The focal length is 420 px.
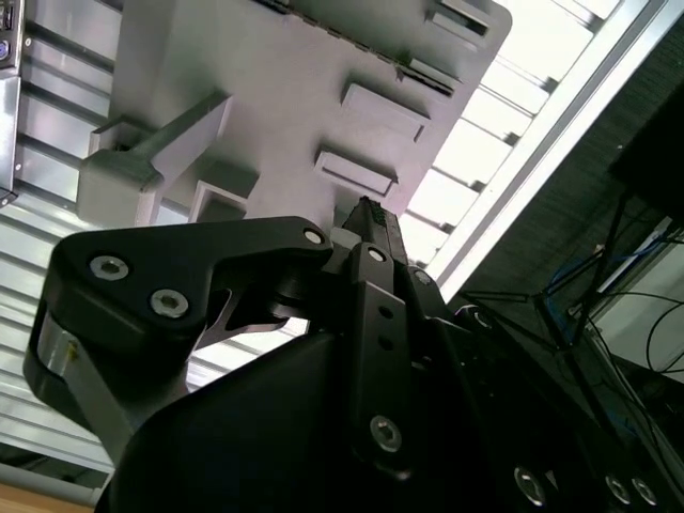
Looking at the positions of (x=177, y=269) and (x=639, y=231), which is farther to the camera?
(x=639, y=231)

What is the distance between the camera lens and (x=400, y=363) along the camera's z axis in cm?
8.1

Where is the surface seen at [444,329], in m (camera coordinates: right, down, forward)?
(0.024, 0.018, 0.098)

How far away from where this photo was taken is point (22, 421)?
1.590 ft

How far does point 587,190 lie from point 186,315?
1348mm

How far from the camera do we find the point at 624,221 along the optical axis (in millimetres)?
1200

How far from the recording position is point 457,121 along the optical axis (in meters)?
0.281

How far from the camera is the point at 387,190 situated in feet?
0.970

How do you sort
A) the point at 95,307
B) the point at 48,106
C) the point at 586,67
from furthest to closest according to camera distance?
the point at 48,106 > the point at 586,67 > the point at 95,307

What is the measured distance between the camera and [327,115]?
28.0cm

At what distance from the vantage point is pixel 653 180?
3.445 ft

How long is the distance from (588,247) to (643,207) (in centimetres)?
18.7

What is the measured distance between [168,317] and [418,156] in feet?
0.819

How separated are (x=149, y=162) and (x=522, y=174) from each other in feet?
0.812

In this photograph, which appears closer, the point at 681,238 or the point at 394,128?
the point at 394,128

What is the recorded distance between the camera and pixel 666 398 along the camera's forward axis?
1543 mm

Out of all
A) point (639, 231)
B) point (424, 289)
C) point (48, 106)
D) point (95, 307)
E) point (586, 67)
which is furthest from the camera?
point (639, 231)

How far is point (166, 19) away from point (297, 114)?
3.77 inches

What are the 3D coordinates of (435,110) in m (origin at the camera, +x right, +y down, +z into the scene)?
(0.062, -0.094, 0.276)

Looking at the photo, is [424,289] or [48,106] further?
[48,106]

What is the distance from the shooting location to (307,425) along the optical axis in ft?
0.220

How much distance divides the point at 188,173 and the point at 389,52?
16.3cm

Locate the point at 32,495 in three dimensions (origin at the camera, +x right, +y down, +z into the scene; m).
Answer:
(-0.611, 0.479, 0.832)
